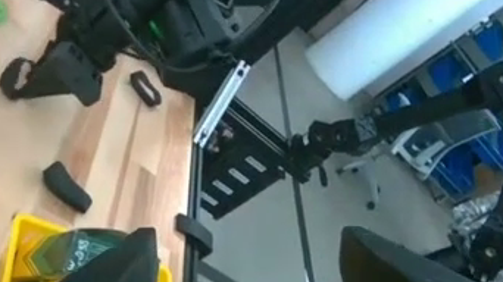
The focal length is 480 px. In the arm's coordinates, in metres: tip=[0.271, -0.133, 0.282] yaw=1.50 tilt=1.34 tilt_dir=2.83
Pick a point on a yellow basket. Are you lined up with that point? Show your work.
Yellow basket: pixel (33, 231)
Going straight down, the gripper lands: below the picture
Gap right in the picture ≈ 0.023 m
Gap up in the picture ≈ 0.177 m
Picture right, in the arm's axes = (cos(yaw), sin(yaw)) = (cos(1.50), sin(1.50)) = (0.071, 0.997)
Picture up, in the arm's axes = (-sin(yaw), cos(yaw)) = (-0.997, 0.071)
Move = gap right × picture right + gap up × picture up = 0.023 × (0.071, 0.997) + 0.177 × (-0.997, 0.071) = (-0.175, 0.035) m
Goal = tip + move = (0.271, -0.133) + (-0.175, 0.035) = (0.096, -0.098) m
Length of the move = √((-0.175)² + 0.035²) = 0.178 m
Lined up (within 0.02 m)? 0.178 ≥ 0.02, so no
